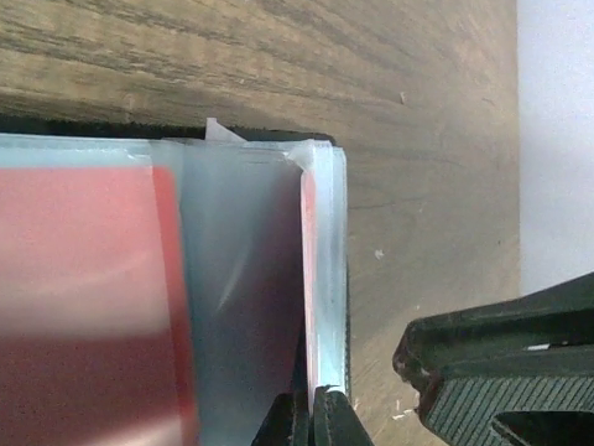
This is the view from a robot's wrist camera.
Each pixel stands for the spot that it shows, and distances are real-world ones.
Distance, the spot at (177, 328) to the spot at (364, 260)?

102 mm

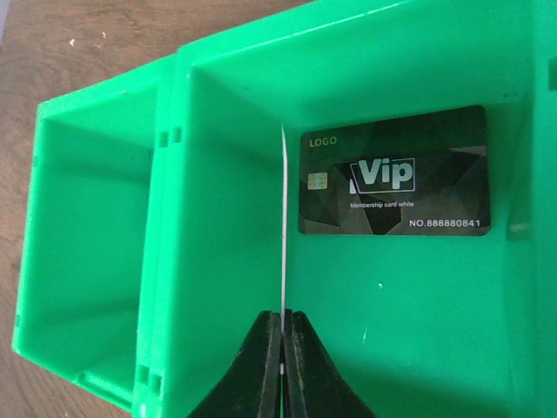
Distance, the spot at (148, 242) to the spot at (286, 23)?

90 mm

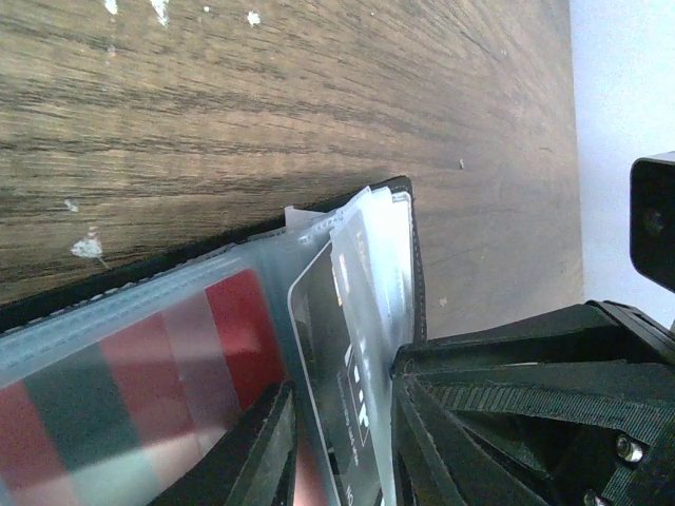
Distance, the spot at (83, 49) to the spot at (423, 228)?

141 mm

